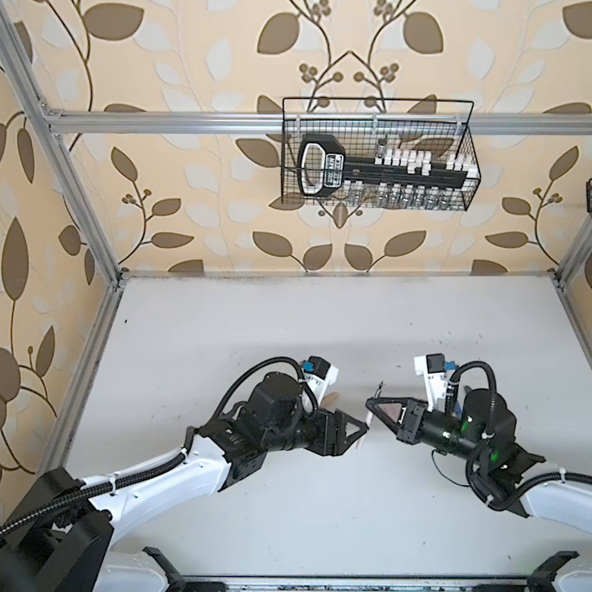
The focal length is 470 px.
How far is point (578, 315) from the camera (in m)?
1.199
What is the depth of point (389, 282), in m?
1.213
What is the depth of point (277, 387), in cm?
64.6
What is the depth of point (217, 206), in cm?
109.7
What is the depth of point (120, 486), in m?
0.475
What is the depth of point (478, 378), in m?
1.041
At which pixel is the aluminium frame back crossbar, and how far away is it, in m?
(50, 121), 0.923 m
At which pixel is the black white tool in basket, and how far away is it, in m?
(323, 166), 0.846 m
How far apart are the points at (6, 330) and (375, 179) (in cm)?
72.2
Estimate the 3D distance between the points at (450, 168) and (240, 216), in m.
0.503
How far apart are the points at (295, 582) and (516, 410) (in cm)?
54.8
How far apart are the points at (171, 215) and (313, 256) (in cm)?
36.0
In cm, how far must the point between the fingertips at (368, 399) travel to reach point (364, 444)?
7.5
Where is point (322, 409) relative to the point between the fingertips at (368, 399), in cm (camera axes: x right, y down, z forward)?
-8.0, 0.7, -5.9
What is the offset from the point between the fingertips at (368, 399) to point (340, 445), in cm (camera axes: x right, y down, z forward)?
-5.2, 5.9, -7.6
